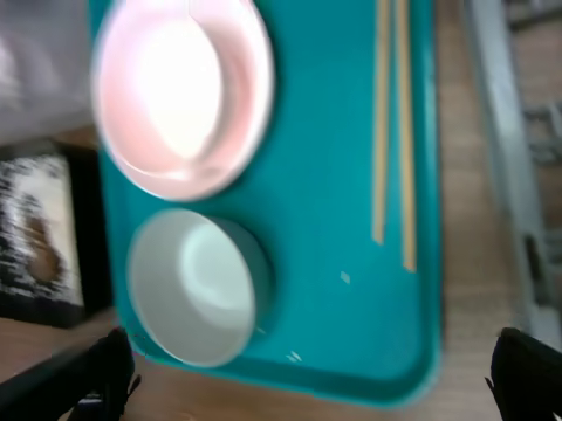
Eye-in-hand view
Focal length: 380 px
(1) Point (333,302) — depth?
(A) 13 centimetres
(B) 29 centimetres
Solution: B
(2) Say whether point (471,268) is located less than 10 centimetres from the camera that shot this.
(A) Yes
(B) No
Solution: B
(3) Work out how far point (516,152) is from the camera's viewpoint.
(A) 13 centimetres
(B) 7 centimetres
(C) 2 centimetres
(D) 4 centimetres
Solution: A
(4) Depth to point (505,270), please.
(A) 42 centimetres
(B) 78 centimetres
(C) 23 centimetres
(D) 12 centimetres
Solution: C
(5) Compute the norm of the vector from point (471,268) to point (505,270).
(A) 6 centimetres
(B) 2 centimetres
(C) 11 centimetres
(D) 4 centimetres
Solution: B
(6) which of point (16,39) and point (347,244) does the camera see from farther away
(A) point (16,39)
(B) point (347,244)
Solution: A
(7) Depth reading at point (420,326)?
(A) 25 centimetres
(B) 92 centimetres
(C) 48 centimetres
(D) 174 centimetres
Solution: A
